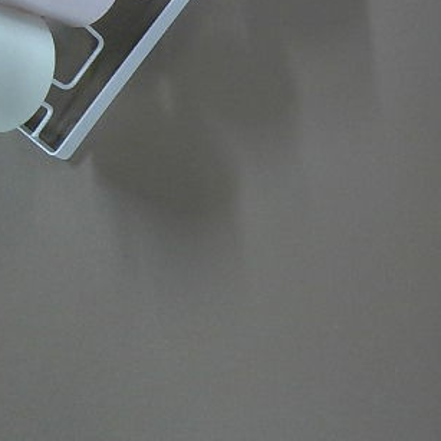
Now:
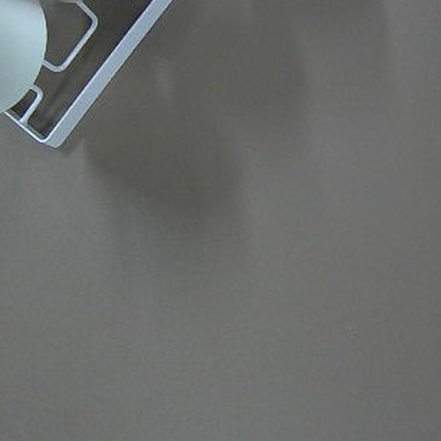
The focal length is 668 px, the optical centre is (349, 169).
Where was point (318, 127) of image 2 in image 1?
[308, 138]
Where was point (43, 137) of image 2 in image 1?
[53, 150]
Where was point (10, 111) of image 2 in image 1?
[23, 126]
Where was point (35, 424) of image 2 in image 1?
[46, 418]
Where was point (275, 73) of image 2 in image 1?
[268, 89]
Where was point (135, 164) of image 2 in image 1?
[139, 175]
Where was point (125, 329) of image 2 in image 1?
[130, 329]
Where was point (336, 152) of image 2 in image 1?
[325, 162]
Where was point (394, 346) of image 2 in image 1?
[378, 343]
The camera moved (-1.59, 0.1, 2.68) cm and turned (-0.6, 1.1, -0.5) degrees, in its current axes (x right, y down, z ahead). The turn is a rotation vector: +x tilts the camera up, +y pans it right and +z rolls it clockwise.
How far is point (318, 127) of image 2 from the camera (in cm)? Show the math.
Same point in image 1: (308, 138)
Lens distortion: small
Corrected for the turn = (308, 138) rotated by (0.6, -1.1, 0.5) degrees = (295, 131)
Shift in x = 295 - 318 = -23 px
Pixels from centre = 295 - 349 = -54 px
Depth = (focal length × move right - pixels from centre × move ahead) / shift = (668 × (-1.59) - (-54) × 2.68) / (-23) = (-1062.12 - (-144.72)) / (-23) = -917.4 / (-23) = 39.9 cm
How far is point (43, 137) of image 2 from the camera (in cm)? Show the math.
Same point in image 1: (53, 150)
Lens distortion: small
Corrected for the turn = (53, 150) rotated by (0.6, -1.1, 0.5) degrees = (38, 140)
Shift in x = 38 - 43 = -5 px, too small to triangulate
Depth by eye ≈ 44.0 cm
